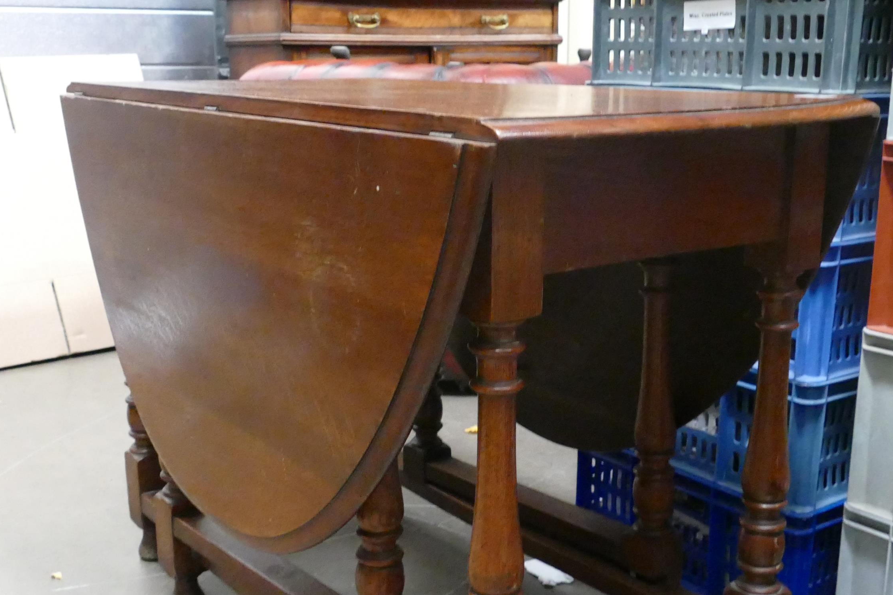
1. closer one? the blue plastic crate at 721,536 / the table top
Between the blue plastic crate at 721,536 and the table top, the lens is nearest to the table top.
2. What is the real-world size of the table top at its longest (m)?
The longest side of the table top is approximately 0.90 meters.
